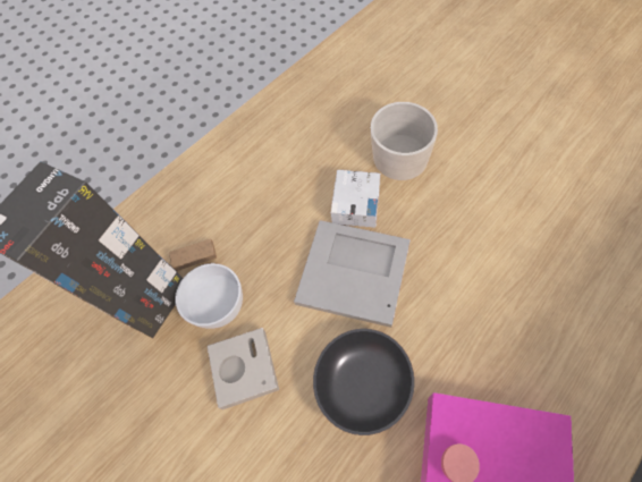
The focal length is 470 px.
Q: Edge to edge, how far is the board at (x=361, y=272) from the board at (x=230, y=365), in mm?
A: 44
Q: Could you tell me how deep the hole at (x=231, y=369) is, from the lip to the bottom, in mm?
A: 10
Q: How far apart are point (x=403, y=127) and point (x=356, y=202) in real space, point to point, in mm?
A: 140
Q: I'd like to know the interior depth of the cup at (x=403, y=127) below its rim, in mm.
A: 61
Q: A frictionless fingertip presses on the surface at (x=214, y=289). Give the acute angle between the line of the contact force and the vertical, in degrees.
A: 0
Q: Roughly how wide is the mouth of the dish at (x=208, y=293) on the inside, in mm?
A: 68
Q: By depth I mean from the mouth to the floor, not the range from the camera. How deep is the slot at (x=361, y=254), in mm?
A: 6
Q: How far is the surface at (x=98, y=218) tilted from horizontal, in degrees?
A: 90
